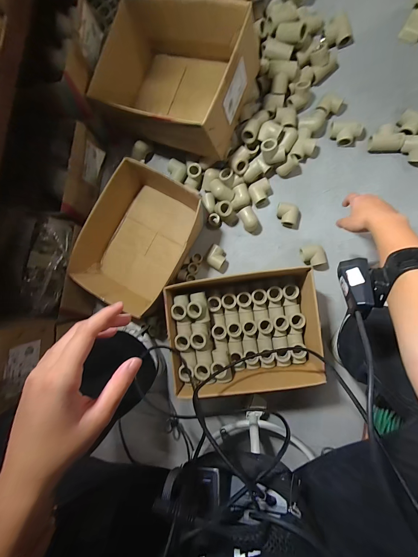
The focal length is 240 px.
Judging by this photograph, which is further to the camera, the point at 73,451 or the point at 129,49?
the point at 129,49

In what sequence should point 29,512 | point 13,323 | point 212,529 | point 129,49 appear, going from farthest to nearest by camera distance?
point 129,49, point 13,323, point 212,529, point 29,512

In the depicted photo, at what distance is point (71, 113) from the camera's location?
20.33 inches

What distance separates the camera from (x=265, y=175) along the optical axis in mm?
587

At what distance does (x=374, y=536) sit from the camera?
8.30 inches

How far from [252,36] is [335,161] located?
0.307 meters

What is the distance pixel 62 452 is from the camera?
0.164 metres

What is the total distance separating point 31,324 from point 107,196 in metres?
0.304

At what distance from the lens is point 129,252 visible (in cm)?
60.9

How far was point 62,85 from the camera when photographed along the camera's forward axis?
448 millimetres

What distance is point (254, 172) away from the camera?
0.561 m

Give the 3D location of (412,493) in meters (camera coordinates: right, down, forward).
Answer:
(0.175, 0.185, 0.207)

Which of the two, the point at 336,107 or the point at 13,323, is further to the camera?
the point at 336,107

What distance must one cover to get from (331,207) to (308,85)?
280 millimetres

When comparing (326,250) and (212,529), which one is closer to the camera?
(212,529)

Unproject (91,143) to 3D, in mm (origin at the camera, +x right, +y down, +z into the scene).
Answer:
(-285, -328, 582)

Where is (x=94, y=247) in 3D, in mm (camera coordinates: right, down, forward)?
(-273, -74, 570)

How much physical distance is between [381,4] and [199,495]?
3.323 ft

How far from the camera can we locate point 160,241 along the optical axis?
60.3 centimetres

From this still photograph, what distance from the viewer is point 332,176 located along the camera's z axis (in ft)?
1.881

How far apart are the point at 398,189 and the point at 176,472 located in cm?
70.3

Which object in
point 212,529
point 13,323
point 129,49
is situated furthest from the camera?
point 129,49

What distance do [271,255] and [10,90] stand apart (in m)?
0.538
